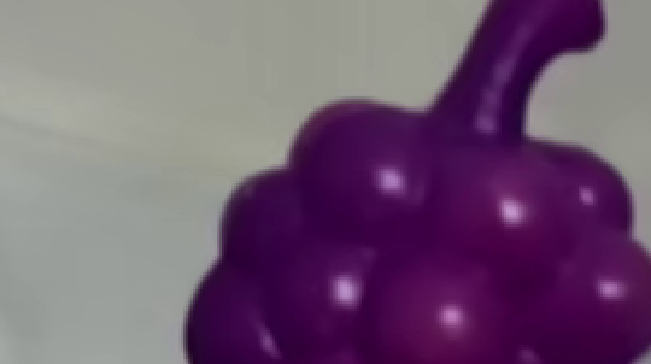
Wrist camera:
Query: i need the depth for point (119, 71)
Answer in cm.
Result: It's about 54.6 cm away.
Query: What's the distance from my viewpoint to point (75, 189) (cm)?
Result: Roughly 55.6 cm.
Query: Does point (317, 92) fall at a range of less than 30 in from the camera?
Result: Yes
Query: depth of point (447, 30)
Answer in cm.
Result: 50.4 cm or so.
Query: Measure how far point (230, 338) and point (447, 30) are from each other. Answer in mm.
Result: It's about 411 mm.
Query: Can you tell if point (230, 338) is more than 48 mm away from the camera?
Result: Yes
